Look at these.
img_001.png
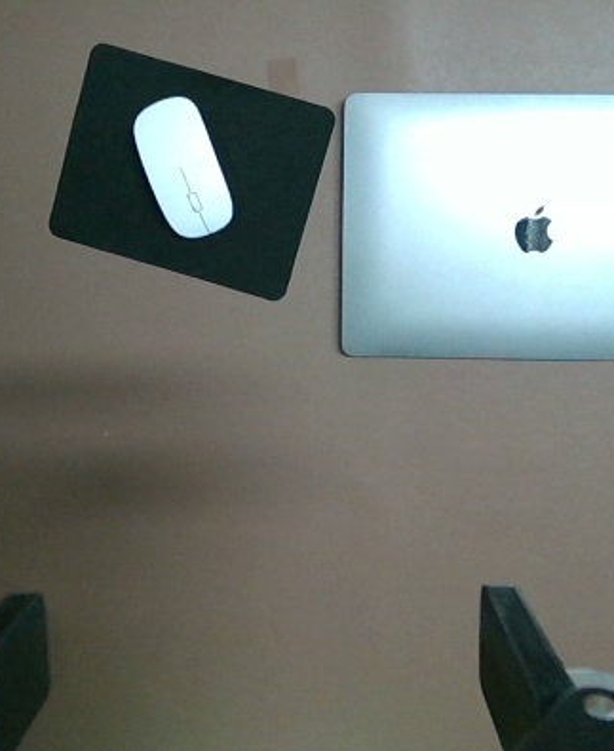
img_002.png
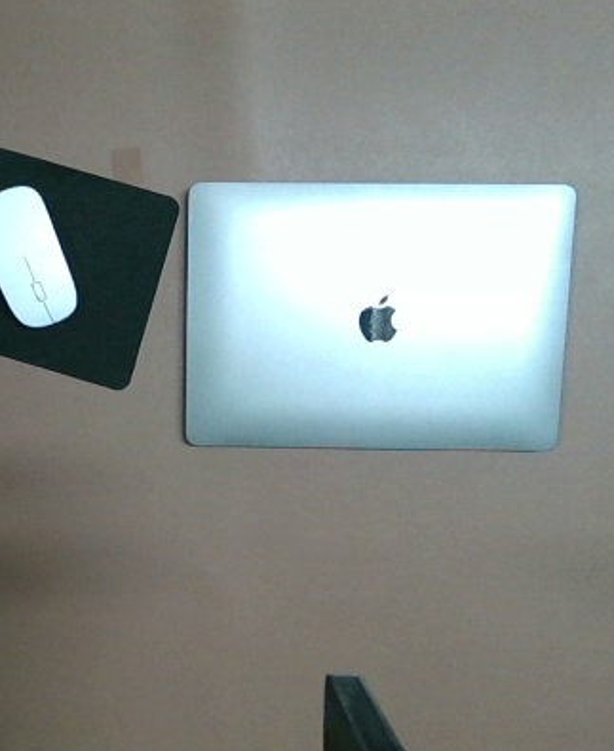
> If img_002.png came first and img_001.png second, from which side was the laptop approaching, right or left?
Left
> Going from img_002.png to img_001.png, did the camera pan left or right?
Left
